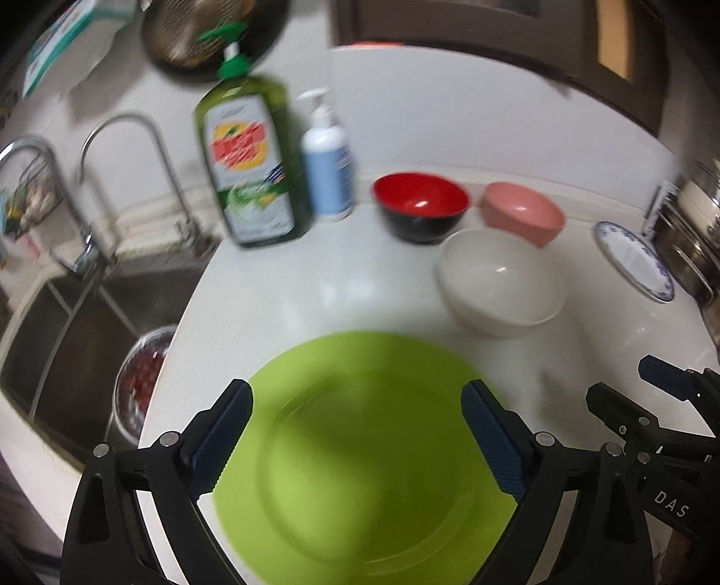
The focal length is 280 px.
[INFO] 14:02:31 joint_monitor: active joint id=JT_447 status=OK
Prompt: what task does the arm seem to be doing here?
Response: It looks like it's handling or sorting dishes on a kitchen counter.

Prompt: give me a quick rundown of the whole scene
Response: It's a kitchen counter next to a metal sink with curved faucets. Bowls, plates and pump bottles sit on the white countertop, and a pan hangs on the wall behind. Black gripper jaws are visible at the bottom of the view.

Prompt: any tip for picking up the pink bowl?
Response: Grip the rim gently, avoid neighbouring bowls.

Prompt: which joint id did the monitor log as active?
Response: JT_447

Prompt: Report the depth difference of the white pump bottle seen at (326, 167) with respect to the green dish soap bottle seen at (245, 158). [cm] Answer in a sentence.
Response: Measured from the camera, the white pump bottle seen at (326, 167) sits behind the green dish soap bottle seen at (245, 158) by 6.1 cm.

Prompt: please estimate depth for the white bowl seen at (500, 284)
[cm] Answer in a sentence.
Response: Seen from the camera, the white bowl seen at (500, 284) lies at a depth of 28.4 cm.

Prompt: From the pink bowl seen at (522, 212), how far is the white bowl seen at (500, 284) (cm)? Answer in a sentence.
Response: The real-world distance between the pink bowl seen at (522, 212) and the white bowl seen at (500, 284) is approximately 17.0 cm.

